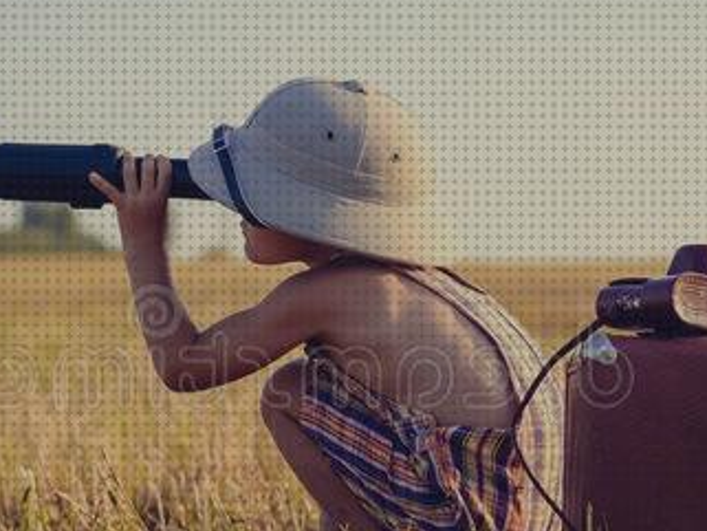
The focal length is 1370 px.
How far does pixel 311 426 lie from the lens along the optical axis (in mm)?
3469

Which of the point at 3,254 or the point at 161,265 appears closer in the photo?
the point at 161,265

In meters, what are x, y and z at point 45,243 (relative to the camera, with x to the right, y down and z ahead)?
(-7.23, -0.52, 31.93)

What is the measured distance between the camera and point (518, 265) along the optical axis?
121ft

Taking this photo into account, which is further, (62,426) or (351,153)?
(62,426)

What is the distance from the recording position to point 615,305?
3.23 metres

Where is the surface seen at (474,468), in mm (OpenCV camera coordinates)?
(287, 482, 3246)

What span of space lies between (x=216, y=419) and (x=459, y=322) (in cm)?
271

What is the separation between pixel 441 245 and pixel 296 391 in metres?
0.55

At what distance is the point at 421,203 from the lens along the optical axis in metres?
3.27

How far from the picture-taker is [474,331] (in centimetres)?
327

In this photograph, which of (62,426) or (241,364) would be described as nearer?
(241,364)

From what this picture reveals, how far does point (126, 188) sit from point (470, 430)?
103cm

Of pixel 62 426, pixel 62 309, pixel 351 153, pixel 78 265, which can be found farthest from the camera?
pixel 78 265

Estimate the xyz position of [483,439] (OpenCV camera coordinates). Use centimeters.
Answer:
(31, 41, 324)

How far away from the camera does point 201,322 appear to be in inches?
537

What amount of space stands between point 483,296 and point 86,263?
31017 millimetres

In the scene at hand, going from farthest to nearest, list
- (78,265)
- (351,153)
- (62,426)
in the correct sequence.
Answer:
(78,265), (62,426), (351,153)

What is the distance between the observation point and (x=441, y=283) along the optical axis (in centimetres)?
337

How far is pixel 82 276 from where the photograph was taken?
29345mm

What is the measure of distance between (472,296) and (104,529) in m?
1.34

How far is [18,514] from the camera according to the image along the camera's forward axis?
13.9ft

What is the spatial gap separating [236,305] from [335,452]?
13.3 m
